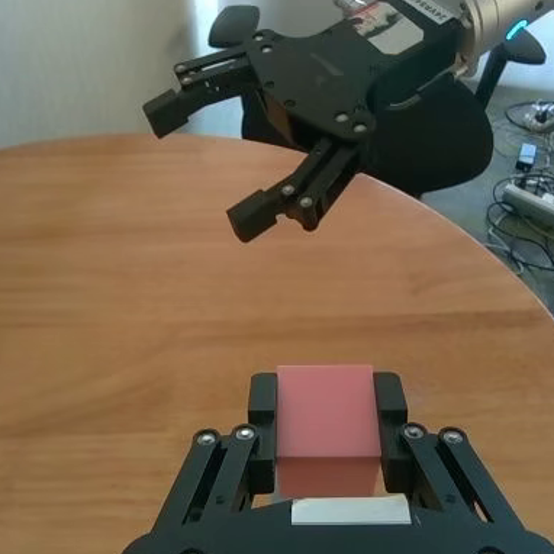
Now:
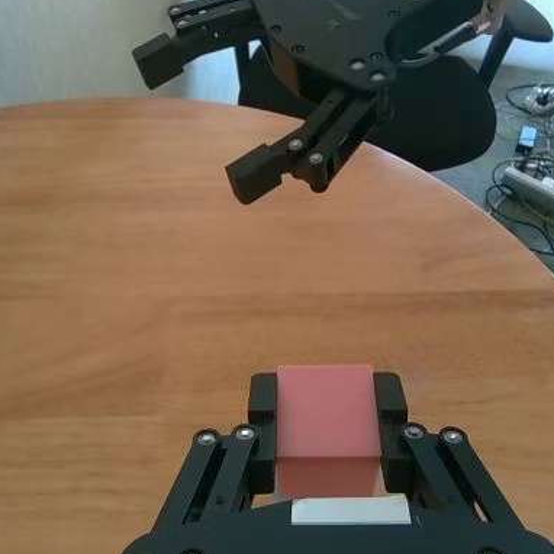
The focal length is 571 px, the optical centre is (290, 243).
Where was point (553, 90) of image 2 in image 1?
[551, 107]
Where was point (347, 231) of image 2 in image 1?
[342, 258]
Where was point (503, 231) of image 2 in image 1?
[489, 255]
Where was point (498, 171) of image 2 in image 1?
[498, 189]
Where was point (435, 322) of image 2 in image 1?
[424, 342]
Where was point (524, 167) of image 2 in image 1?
[524, 184]
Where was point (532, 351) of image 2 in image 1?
[514, 368]
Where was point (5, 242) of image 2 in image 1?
[26, 274]
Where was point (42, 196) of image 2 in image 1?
[59, 230]
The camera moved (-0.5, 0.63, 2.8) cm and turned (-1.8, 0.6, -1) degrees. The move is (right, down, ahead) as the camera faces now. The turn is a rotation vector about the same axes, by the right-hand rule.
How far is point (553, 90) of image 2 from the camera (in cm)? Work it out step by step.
Same point in image 1: (551, 107)
Lens distortion: small
Without the rotation = (551, 107) rotated by (1.8, -0.6, 1) degrees = (548, 93)
Disparity in x = 548 - 553 = -5 px, too small to triangulate
Depth by eye ≈ 203.7 cm
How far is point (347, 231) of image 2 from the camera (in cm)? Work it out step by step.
Same point in image 1: (342, 258)
Lens distortion: small
Without the rotation = (342, 258) rotated by (1.8, -0.6, 1) degrees = (336, 241)
Disparity in x = 336 - 347 = -11 px
Pixels from centre = 336 - 290 = 46 px
Depth = (focal length × move right - pixels from centre × move ahead) / disparity = (571 × (-0.5) - 46 × 2.8) / (-11) = (-285.5 - 128.8) / (-11) = -414.3 / (-11) = 37.7 cm
